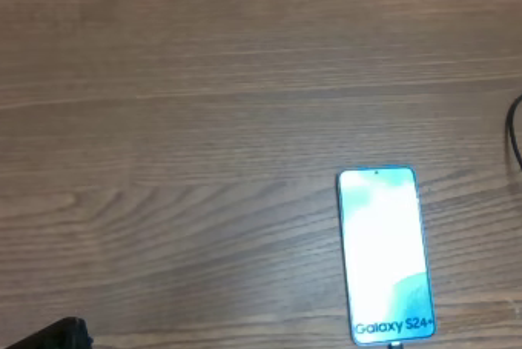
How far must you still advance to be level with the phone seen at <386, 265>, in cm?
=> 29.7 centimetres.
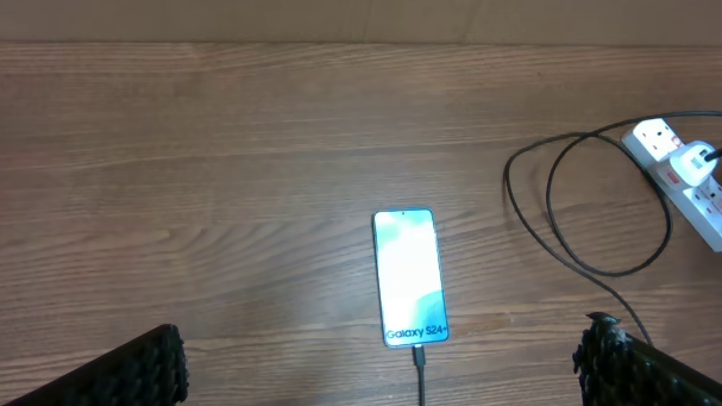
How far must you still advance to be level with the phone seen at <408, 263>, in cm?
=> 31.4 centimetres.
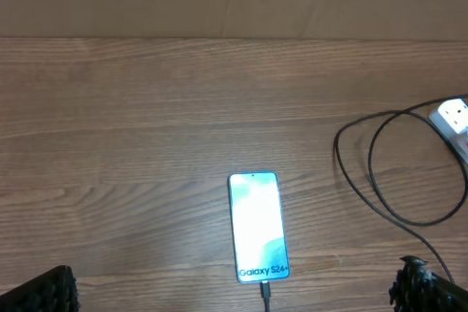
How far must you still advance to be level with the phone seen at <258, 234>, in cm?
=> 29.7 centimetres.
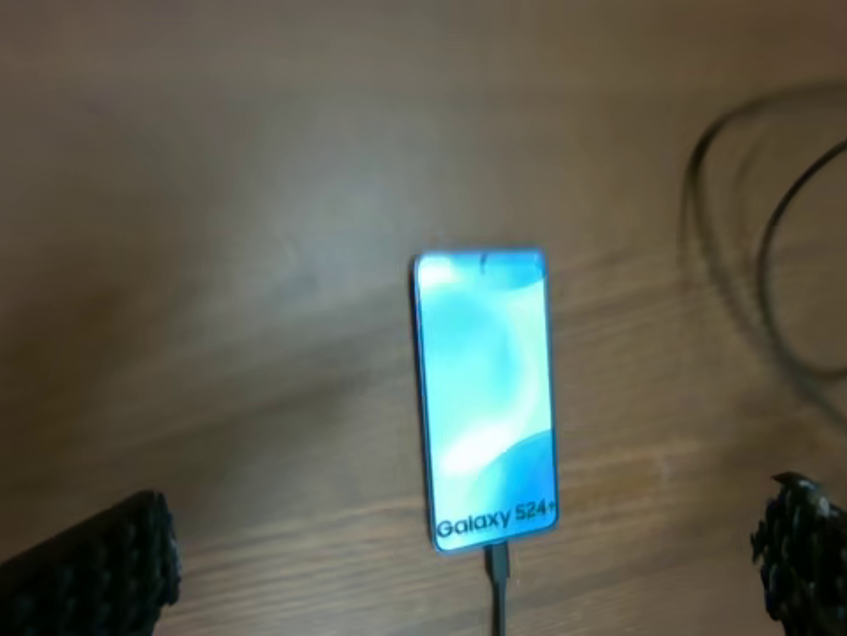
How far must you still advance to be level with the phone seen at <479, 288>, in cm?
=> 20.8 centimetres.
